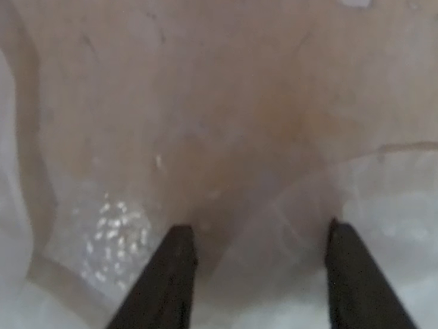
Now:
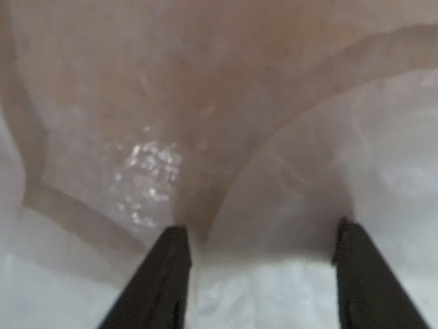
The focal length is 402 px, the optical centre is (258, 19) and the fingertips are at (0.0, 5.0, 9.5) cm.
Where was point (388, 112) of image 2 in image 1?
[385, 184]
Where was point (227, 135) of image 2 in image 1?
[231, 216]
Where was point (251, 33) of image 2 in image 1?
[262, 121]
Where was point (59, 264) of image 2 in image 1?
out of view
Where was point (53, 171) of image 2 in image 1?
[57, 243]
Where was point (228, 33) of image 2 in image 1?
[241, 120]
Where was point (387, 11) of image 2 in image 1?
[384, 109]
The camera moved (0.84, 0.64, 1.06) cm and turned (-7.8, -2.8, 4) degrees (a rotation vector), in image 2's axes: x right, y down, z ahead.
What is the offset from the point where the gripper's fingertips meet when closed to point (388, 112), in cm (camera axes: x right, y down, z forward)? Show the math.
Match in image 1: (385, 184)
Lens distortion: small
Corrected for the turn = (385, 184) rotated by (7.8, 2.8, -4) degrees = (410, 116)
Parallax in x = 410 - 388 = 22 px
Pixels from centre = 410 - 258 = 152 px
Depth = (focal length × move right - pixels from centre × move ahead) / parallax = (402 × 0.84 - 152 × 1.06) / 22 = (337.68 - 161.12) / 22 = 176.56 / 22 = 8.0 cm
Right of the camera ≈ 2.6 cm
Down from the camera ≈ 1.7 cm
From the fingertips = (right, down, depth) - fingertips = (2.6, 1.7, 8.0) - (0.0, 5.0, 9.5) = (2.6, -3.3, -1.5) cm
Between the fingers? no
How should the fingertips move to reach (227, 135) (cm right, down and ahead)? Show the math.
Match in image 1: (231, 216)
Lens distortion: small
Corrected for the turn = (231, 216) rotated by (7.8, 2.8, -4) degrees = (263, 152)
Parallax in x = 263 - 227 = 36 px
Pixels from centre = 263 - 258 = 5 px
Depth = (focal length × move right - pixels from centre × move ahead) / parallax = (402 × 0.84 - 5 × 1.06) / 36 = (337.68 - 5.3) / 36 = 332.38 / 36 = 9.2 cm
Right of the camera ≈ -0.7 cm
Down from the camera ≈ 2.5 cm
From the fingertips = (right, down, depth) - fingertips = (-0.7, 2.5, 9.2) - (0.0, 5.0, 9.5) = (-0.7, -2.5, -0.3) cm
Between the fingers? no
